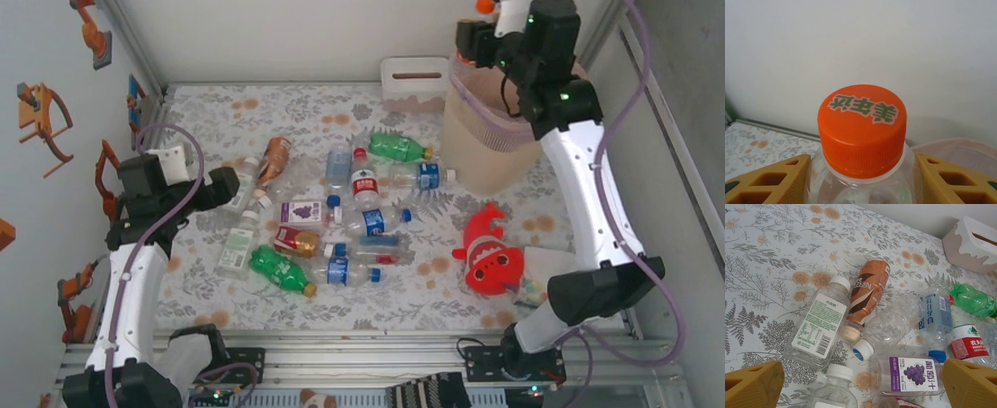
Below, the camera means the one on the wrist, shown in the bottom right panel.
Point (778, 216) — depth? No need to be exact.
around 36cm
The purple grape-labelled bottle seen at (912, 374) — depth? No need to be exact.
around 28cm
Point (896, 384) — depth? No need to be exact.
around 26cm
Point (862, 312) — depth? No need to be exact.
around 29cm
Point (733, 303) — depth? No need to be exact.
around 26cm
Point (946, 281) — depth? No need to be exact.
around 49cm
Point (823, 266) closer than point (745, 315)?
no
